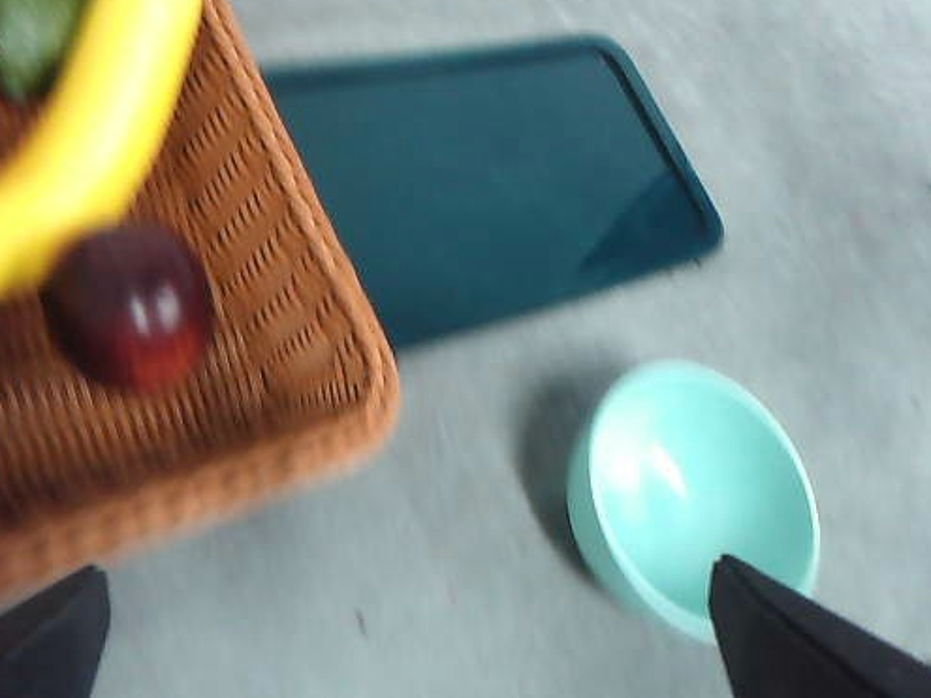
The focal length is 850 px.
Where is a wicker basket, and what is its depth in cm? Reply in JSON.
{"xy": [269, 330], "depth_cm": 36.7}
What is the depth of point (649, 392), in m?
0.407
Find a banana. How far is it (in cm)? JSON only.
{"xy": [44, 134], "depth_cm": 33.4}
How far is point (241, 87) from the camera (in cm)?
36.2
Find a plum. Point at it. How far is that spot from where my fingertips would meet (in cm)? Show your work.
Where the fingertips would meet: at (419, 584), depth ≈ 12.3 cm
Plum: at (130, 307), depth ≈ 30.0 cm
Forward = object depth - fingertip depth = 30.0 - 12.3 = 17.7 cm
Right of the fingertips ≈ -10.0 cm
Down from the fingertips ≈ -5.5 cm
Straight-line distance = √(forward² + right² + down²) = √(17.7² + (-10.0)² + (-5.5)²) = 21.1 cm
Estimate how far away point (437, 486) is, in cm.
39.4
